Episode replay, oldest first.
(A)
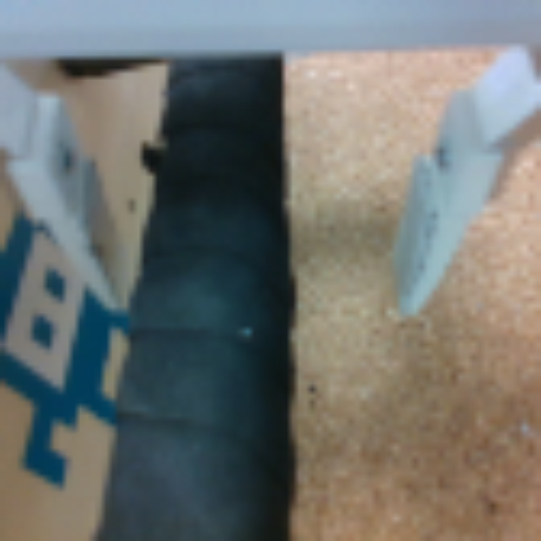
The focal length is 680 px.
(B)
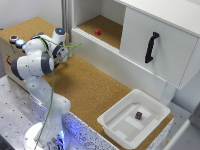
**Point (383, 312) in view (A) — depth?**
Approx. 29.6 centimetres

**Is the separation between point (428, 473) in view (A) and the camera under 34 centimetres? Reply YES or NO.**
YES

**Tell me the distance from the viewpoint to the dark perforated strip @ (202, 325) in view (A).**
Approx. 10.9 centimetres

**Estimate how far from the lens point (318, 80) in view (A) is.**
Approx. 38.1 centimetres

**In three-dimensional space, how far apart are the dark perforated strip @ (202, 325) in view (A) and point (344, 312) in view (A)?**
Approx. 19.6 centimetres

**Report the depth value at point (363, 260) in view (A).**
Approx. 31.1 centimetres

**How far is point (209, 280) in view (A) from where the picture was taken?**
Approx. 11.4 centimetres

